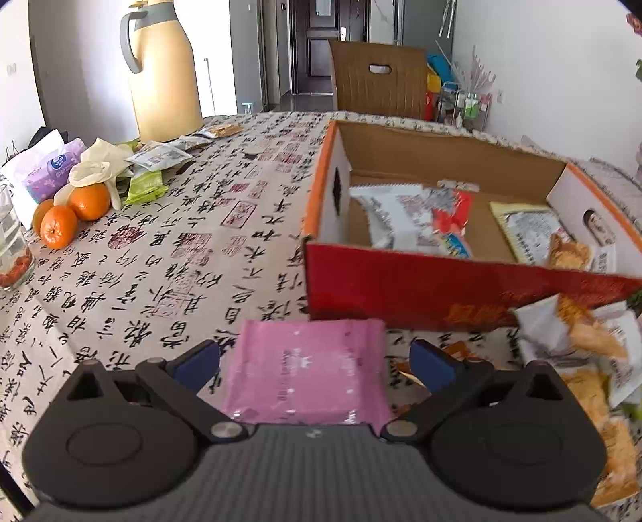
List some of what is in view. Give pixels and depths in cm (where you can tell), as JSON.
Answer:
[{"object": "pink snack packet", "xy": [307, 372]}, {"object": "red cardboard box", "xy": [401, 289], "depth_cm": 16.0}, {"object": "glass", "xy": [12, 245]}, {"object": "brown chair", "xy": [377, 80], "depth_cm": 94.1}, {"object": "tissue pack", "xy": [48, 169]}, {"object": "yellow thermos", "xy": [165, 72], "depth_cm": 40.7}]

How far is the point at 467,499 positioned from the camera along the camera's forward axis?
36 millimetres

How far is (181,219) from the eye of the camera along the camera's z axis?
290 millimetres

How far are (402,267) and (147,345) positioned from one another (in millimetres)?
173

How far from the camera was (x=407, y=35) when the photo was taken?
6.831 feet

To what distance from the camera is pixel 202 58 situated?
202.5 cm

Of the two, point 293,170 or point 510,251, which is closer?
point 510,251

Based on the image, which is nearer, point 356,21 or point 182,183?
point 182,183

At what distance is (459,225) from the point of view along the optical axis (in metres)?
0.233

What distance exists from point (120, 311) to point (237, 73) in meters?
2.759

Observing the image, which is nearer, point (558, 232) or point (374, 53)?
point (558, 232)

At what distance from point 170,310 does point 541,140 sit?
1.575m

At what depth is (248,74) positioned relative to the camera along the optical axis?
2.471m

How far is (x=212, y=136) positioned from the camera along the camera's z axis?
0.470m

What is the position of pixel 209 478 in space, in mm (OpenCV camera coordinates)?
(-19, 38, 42)

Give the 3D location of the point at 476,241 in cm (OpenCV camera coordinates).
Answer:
(15.5, -2.6, 25.9)

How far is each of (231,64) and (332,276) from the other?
271.3 cm

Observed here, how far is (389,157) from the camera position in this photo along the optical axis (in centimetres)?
32.9
